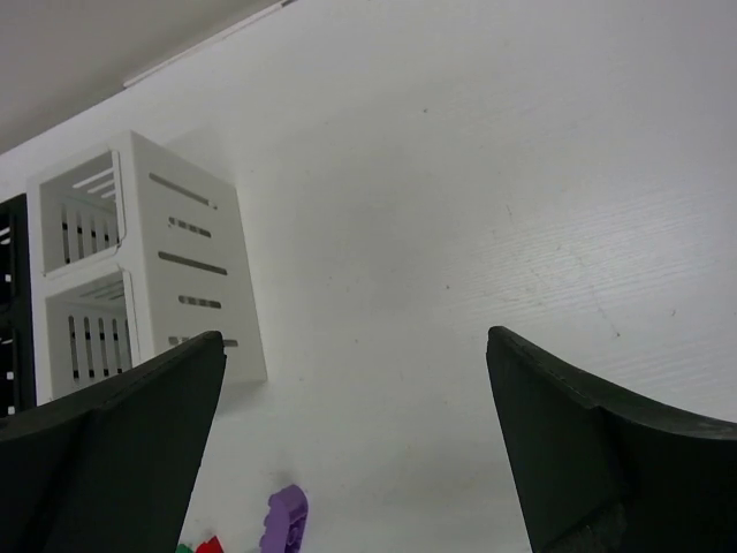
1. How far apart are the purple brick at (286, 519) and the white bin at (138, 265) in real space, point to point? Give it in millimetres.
217mm
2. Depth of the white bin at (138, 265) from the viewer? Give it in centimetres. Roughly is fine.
30cm
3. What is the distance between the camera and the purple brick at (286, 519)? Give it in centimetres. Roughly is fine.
35cm
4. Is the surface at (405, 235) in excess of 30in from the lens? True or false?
false
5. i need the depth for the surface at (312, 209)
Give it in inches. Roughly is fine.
16in
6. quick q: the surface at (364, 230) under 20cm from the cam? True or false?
false
